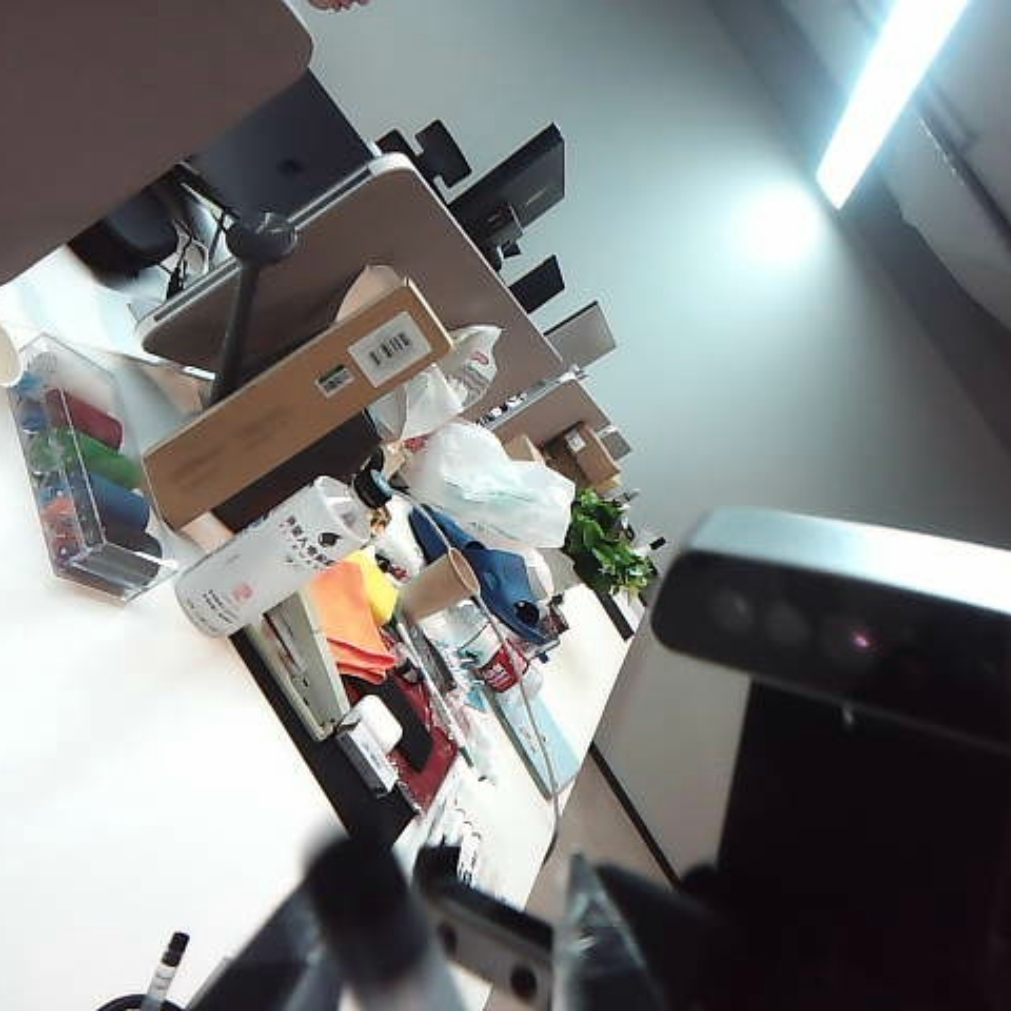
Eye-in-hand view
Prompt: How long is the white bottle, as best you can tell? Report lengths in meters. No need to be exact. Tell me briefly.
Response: About 0.19m.

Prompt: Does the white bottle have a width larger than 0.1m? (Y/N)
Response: N

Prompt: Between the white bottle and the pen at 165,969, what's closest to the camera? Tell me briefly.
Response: It looks like the pen is nearer.

